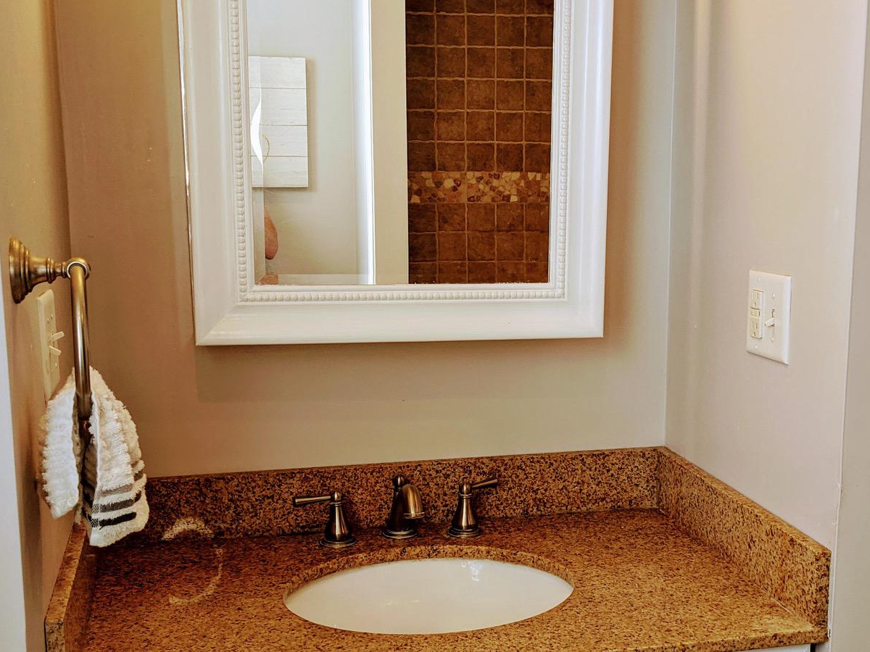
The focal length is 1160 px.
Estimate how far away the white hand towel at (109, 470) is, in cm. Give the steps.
Edge pixels: (68, 376), (105, 546)
Physical span ≈ 17.8 cm
Span in the image = √((105 - 68)² + (546 - 376)²) = 174 px
Depth = focal length · physical span / span in the image = 1160 · 17.8 / 174 = 118.7 cm
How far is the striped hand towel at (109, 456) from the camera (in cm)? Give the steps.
Edge pixels: (69, 376), (104, 546)
Physical span ≈ 17.8 cm
Span in the image = √((104 - 69)² + (546 - 376)²) = 174 px
Depth = focal length · physical span / span in the image = 1160 · 17.8 / 174 = 118.7 cm
